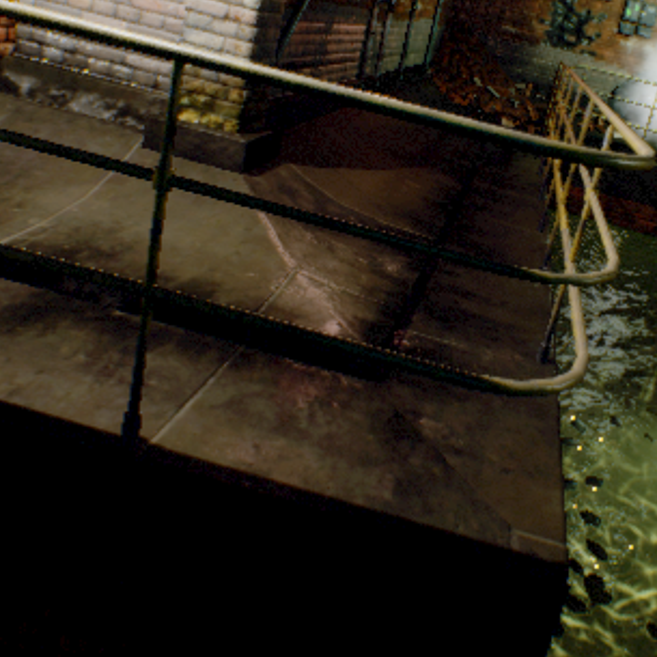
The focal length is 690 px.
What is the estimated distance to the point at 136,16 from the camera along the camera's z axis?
425cm

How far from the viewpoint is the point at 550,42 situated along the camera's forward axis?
12.2 metres

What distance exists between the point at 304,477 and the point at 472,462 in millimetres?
657

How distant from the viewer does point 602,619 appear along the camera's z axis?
29.3ft

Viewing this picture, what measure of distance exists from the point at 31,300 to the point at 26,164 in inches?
48.9

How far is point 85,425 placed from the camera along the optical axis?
260cm

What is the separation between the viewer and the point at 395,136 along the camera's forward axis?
7006 mm

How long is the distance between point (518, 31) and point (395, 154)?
776 cm

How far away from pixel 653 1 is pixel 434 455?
1231 centimetres

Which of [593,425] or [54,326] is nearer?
[54,326]

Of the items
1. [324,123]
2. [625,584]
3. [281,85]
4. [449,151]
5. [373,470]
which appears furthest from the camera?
[625,584]

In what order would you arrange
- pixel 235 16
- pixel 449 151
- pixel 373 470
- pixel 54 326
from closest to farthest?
1. pixel 373 470
2. pixel 54 326
3. pixel 235 16
4. pixel 449 151

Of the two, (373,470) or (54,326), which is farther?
(54,326)

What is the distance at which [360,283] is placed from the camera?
12.3ft

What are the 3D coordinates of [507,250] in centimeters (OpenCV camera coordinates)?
(137, -60, 507)

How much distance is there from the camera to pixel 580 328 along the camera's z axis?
101 inches

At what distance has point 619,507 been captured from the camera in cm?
1086

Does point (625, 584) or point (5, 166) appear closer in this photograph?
point (5, 166)

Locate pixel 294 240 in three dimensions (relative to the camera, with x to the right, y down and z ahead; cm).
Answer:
(-17, -52, 395)

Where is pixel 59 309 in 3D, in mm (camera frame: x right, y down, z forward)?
(-1123, -120, 3262)

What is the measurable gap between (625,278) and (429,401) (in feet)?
32.3

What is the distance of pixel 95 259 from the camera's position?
137 inches

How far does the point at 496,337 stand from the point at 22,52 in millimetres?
3481
